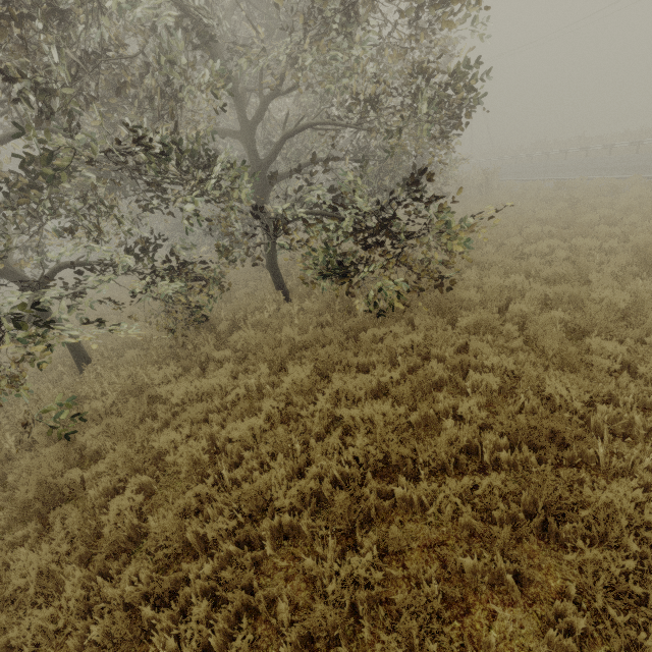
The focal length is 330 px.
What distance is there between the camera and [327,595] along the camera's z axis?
342cm

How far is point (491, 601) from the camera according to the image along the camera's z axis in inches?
122

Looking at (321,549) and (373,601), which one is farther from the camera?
(321,549)

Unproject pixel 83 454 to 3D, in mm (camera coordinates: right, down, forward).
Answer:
(-4775, 2532, 6406)

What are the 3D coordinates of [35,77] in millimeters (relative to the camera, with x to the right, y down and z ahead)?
(-3691, -3148, 4137)

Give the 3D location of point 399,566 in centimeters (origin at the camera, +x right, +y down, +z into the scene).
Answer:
(80, 260, 351)

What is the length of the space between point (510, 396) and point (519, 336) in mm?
2010

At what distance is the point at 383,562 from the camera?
3.58m

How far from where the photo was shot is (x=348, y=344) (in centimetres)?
750

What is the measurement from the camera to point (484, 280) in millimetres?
8609

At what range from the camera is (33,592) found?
3.63 meters

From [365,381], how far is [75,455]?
18.2 feet

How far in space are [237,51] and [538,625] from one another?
10.9 metres

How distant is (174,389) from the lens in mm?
6602

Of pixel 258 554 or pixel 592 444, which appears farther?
pixel 592 444

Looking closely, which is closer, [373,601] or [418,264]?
[373,601]

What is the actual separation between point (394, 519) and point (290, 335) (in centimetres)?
488

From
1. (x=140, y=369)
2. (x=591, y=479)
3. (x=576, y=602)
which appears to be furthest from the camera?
(x=140, y=369)

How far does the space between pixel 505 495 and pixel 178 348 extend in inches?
325

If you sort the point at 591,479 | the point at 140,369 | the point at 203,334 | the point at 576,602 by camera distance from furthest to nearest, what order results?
the point at 203,334 → the point at 140,369 → the point at 591,479 → the point at 576,602

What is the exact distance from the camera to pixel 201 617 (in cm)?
316
